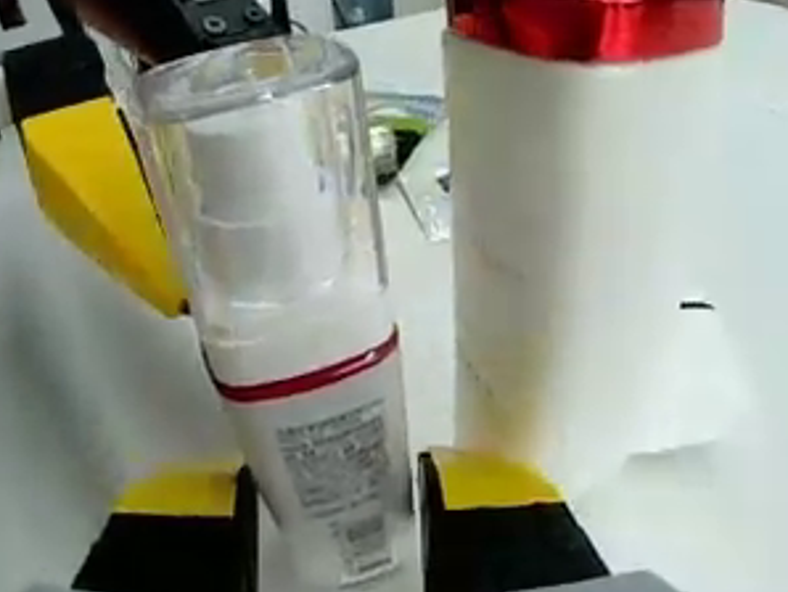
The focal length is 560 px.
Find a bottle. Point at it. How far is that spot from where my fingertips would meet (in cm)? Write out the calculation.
Where the fingertips would meet: pixel (385, 443), depth ≈ 12.8 cm
Bottle: pixel (255, 133), depth ≈ 5.9 cm
Ahead = object depth - fingertip depth = 5.9 - 12.8 = -6.9 cm
Right of the fingertips ≈ -2.0 cm
Down from the fingertips ≈ -6.4 cm
Total distance = √(ahead² + right² + down²) = √((-6.9)² + (-2.0)² + (-6.4)²) = 9.6 cm
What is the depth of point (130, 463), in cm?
16.0
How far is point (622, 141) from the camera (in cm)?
6.7
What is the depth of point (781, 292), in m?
0.176
